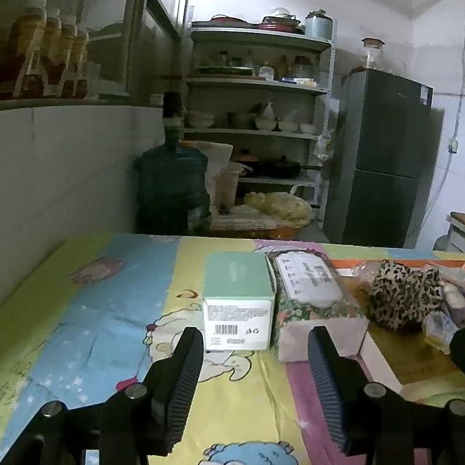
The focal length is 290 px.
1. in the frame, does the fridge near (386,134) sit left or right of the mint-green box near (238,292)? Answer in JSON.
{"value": "right"}
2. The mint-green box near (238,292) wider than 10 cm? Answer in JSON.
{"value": false}
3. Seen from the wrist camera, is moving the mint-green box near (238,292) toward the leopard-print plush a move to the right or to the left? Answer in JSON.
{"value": "right"}
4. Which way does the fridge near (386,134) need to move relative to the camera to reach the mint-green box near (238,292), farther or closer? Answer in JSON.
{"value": "closer"}
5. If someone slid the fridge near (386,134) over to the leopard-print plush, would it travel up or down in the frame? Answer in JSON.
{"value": "down"}
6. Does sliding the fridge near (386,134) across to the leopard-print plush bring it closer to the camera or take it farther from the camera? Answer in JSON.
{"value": "closer"}
